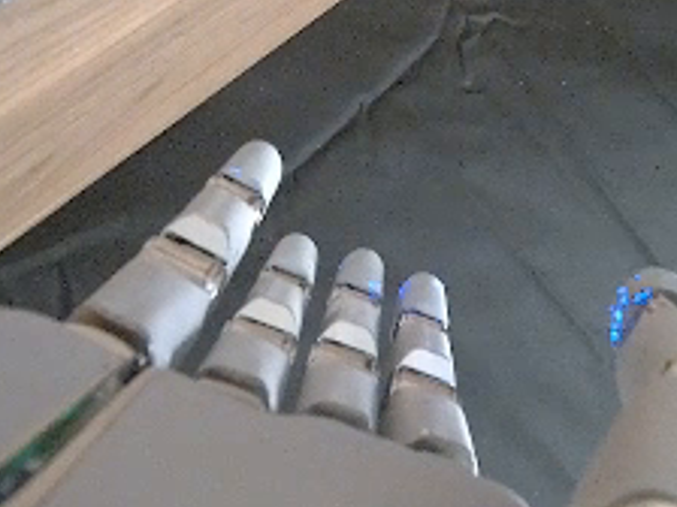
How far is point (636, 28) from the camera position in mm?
597

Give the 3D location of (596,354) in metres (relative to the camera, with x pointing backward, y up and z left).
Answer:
(-0.558, -0.080, -0.222)

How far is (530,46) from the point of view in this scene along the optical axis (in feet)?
1.90

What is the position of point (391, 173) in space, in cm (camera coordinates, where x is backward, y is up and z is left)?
(-54.6, 6.0, -4.6)

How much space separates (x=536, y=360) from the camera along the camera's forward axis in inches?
21.68

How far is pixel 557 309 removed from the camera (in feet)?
1.82

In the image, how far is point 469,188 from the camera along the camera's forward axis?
55.4 cm

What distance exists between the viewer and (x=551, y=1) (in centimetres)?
59.0

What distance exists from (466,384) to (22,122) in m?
0.36

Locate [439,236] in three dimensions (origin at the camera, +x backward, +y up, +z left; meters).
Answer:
(-0.547, 0.012, -0.085)

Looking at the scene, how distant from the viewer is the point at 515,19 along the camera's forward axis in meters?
0.58

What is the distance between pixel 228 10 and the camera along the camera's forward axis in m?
0.42

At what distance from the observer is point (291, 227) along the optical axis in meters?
0.53
